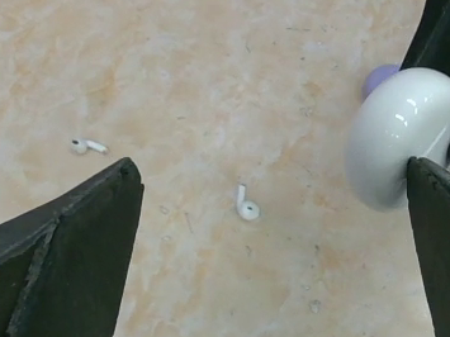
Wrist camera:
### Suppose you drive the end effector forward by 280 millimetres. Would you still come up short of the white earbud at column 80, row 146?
no

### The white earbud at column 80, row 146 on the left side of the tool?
yes

